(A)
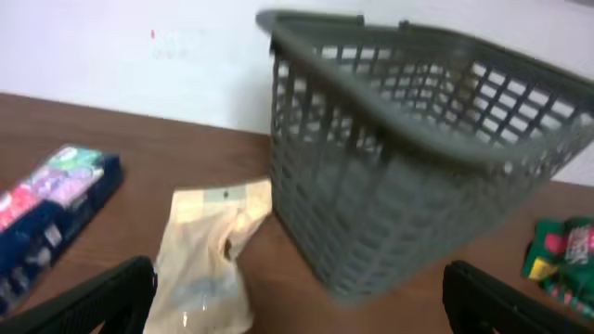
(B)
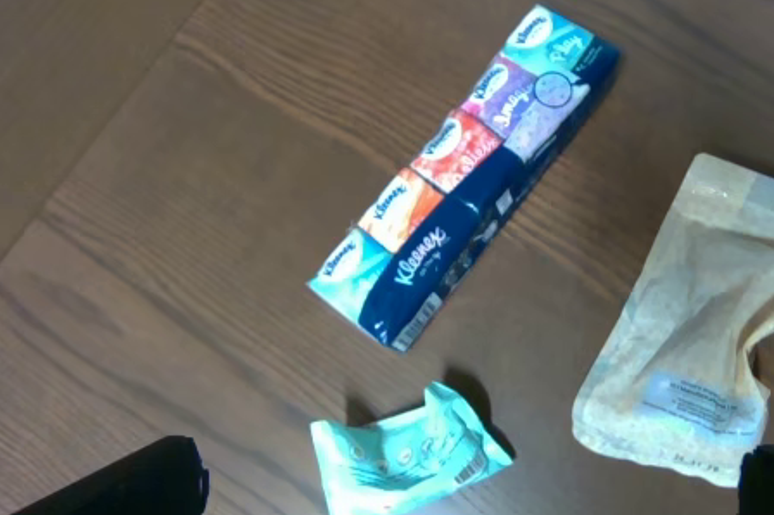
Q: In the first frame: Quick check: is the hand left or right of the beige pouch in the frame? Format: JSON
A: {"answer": "right"}
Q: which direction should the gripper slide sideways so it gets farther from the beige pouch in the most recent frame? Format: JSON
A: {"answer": "left"}
